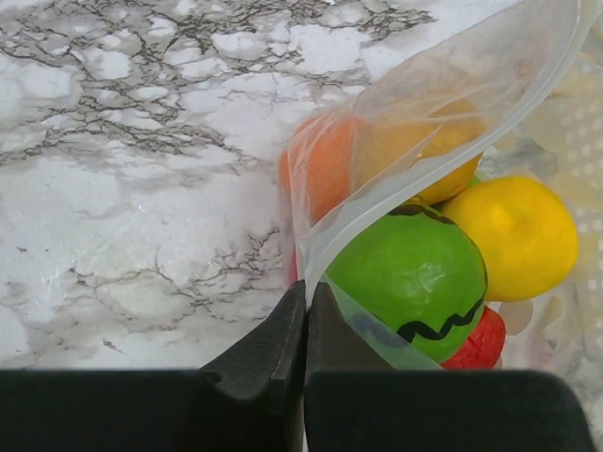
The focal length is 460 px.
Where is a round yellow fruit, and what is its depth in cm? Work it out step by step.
Pixel: (520, 227)
Edge pixels: (489, 180), (545, 290)
Size in pixels = √((545 - 489)² + (290 - 180)²) = 123 px
Actual size ≈ 6.5 cm
Depth = focal length · actual size / size in pixels = 460 · 6.5 / 123 = 24.3 cm
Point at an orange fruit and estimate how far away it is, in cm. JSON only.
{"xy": [319, 155], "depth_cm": 26.2}
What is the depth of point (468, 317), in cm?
19.5
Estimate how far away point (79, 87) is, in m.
0.315
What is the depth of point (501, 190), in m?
0.245
